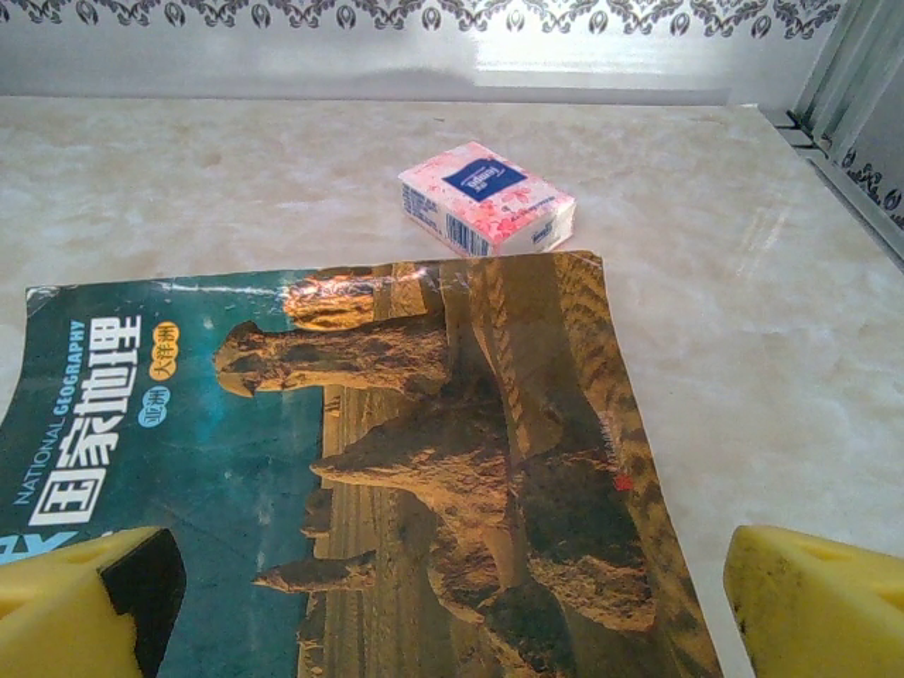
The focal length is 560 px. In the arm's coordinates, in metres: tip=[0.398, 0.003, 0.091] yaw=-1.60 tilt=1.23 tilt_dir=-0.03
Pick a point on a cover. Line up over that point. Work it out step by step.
Cover: at (403, 448)
Going straight down, the gripper lands at: (452, 672)
Error right in the image ≈ -0.016 m
Error up in the image ≈ 0.067 m
Image right, in the arm's axes = (cos(yaw), sin(yaw)) = (cos(-1.60), sin(-1.60)) = (-0.029, -1.000)
Image up, in the arm's axes = (-sin(yaw), cos(yaw)) = (1.000, -0.029)
Move = error right * image right + error up * image up = -0.016 * (-0.029, -1.000) + 0.067 * (1.000, -0.029) = (0.067, 0.014) m
New position = tip + move = (0.398, 0.003) + (0.067, 0.014) = (0.465, 0.017) m
Length of the move = sqrt(0.067^2 + 0.014^2) = 0.068 m
Lined up to begin with (within 0.02 m)? 0.068 >= 0.02, so no
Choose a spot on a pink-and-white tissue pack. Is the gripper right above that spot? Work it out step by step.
Pink-and-white tissue pack: at (485, 205)
Going straight down, the gripper lands at: (452, 672)
Error right in the image ≈ 0.016 m
Error up in the image ≈ 0.186 m
Image right, in the arm's axes = (cos(yaw), sin(yaw)) = (cos(-1.60), sin(-1.60)) = (-0.029, -1.000)
Image up, in the arm's axes = (-sin(yaw), cos(yaw)) = (1.000, -0.029)
Move = error right * image right + error up * image up = 0.016 * (-0.029, -1.000) + 0.186 * (1.000, -0.029) = (0.186, -0.021) m
New position = tip + move = (0.398, 0.003) + (0.186, -0.021) = (0.584, -0.018) m
Length of the move = sqrt(0.186^2 + (-0.021)^2) = 0.187 m
Lined up (within 0.02 m)? 0.187 >= 0.02, so no
